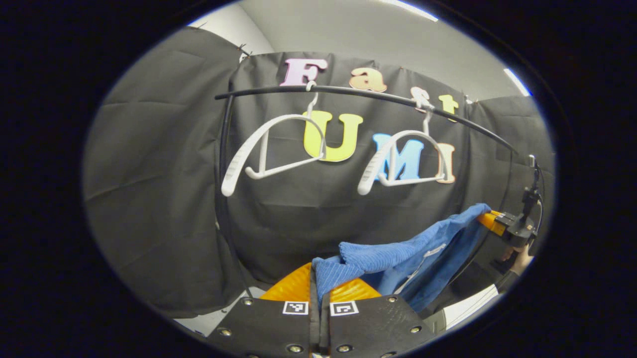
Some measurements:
Query: Is the black rail seen at (358, 91) or the point at (346, 164) the nearer one? Reply in plain English.
Result: It looks like the black rail seen at (358, 91) is nearer.
Query: Is the point at (196, 201) or the point at (390, 87) the nearer one? Reply in plain English.
Result: It looks like the point at (196, 201) is nearer.
Query: Is the point at (258, 268) or the point at (204, 232) the nearer one? Reply in plain English.
Result: It looks like the point at (204, 232) is nearer.
Query: What is the direct line distance between the point at (204, 232) and the black rail seen at (358, 91) in mm? Reply in plain English.
Result: 1048 mm
